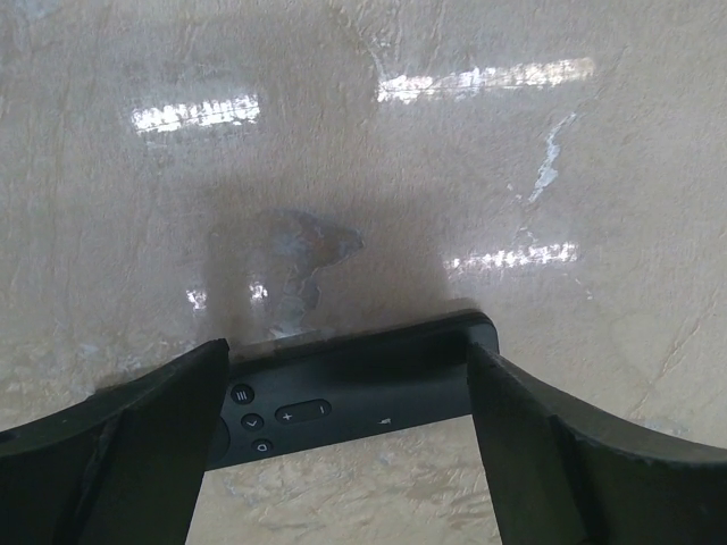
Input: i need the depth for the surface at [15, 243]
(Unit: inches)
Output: The camera is 5.5 in from the surface at [15, 243].
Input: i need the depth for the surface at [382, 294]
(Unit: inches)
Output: The camera is 6.2 in from the surface at [382, 294].
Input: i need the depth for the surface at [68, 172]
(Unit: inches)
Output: The camera is 5.2 in from the surface at [68, 172].
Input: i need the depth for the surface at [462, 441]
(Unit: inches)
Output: The camera is 7.3 in from the surface at [462, 441].
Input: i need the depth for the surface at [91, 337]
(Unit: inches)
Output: The camera is 6.0 in from the surface at [91, 337].
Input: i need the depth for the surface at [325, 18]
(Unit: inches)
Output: The camera is 4.9 in from the surface at [325, 18].
